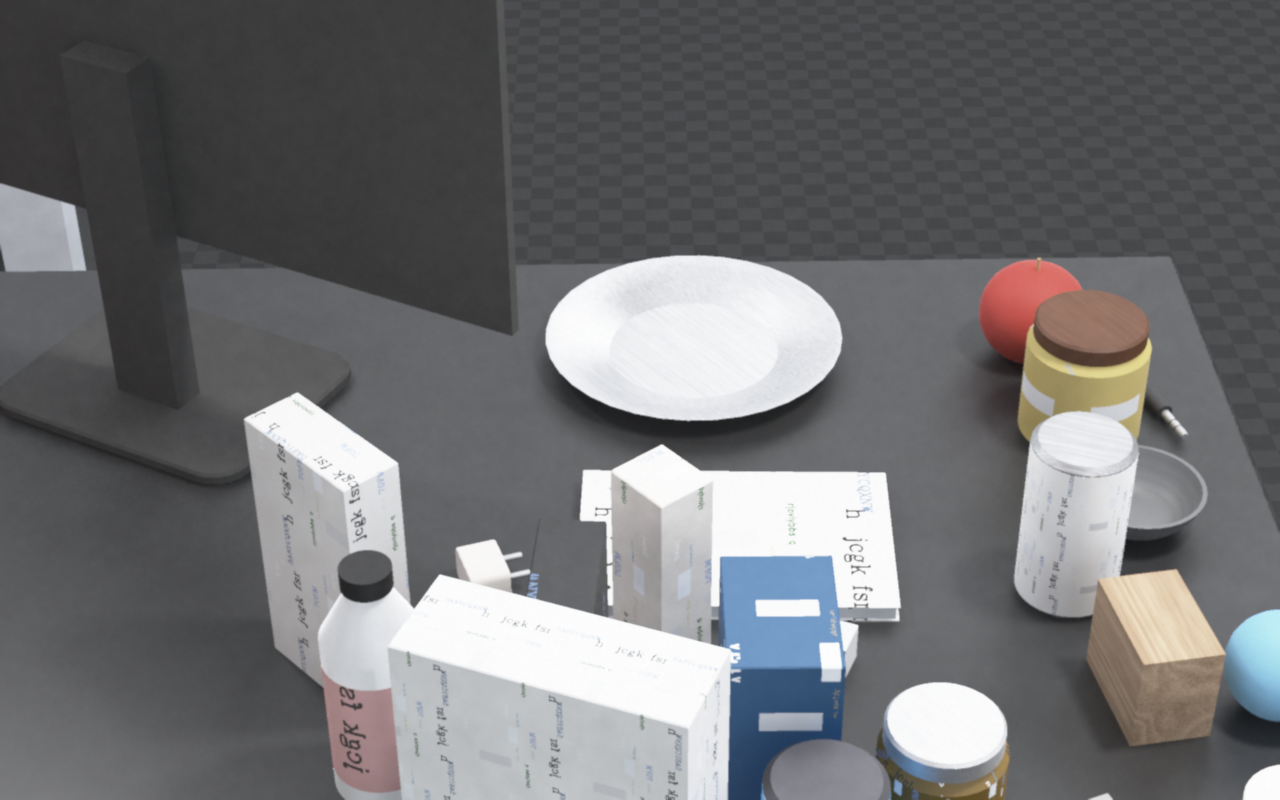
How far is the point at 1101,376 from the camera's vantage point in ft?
4.947

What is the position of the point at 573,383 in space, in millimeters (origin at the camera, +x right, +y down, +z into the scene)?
(-48, -12, 1608)

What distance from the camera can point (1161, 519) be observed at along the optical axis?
149.7cm

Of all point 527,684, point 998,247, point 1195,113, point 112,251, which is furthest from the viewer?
point 1195,113

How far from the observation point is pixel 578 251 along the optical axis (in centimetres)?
353.3

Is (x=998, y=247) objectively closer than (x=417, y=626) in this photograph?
No

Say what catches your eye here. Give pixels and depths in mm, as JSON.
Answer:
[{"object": "monitor", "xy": [256, 171], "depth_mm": 1470}, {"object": "block", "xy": [1155, 657], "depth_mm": 1294}]

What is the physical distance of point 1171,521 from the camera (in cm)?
149.3

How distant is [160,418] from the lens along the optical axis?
1590 millimetres

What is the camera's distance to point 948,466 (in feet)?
5.098

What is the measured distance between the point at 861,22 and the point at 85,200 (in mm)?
2850

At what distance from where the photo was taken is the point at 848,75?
4023 millimetres

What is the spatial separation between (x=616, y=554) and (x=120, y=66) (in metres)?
0.478

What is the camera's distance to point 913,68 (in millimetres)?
4044

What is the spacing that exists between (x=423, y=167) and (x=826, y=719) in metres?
0.451

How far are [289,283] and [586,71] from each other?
92.53 inches

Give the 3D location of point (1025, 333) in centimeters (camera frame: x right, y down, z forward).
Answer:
(28.1, -4.8, 161.3)

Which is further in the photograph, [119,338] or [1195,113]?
[1195,113]
